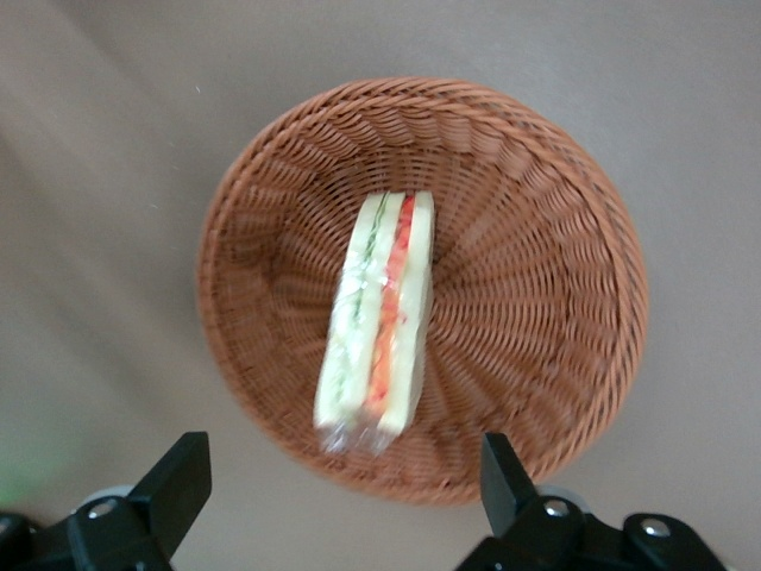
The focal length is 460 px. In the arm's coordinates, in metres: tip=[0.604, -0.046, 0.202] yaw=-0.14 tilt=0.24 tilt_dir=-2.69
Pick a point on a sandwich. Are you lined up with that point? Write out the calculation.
Sandwich: at (377, 319)
Where the gripper would land: (394, 338)
Offset right in the image ~ -0.010 m
Offset up in the image ~ 0.009 m
Image right, in the arm's axes = (cos(yaw), sin(yaw)) = (cos(-0.14), sin(-0.14)) = (0.990, -0.140)
Image up, in the arm's axes = (-sin(yaw), cos(yaw)) = (0.140, 0.990)
Move = offset right * image right + offset up * image up = -0.010 * (0.990, -0.140) + 0.009 * (0.140, 0.990) = (-0.009, 0.010) m
New position = tip + move = (0.604, -0.046) + (-0.009, 0.010) = (0.595, -0.036) m
Distance to move = sqrt((-0.009)**2 + 0.010**2) = 0.013 m
Lined up (within 0.02 m)? 0.013 < 0.02, so yes
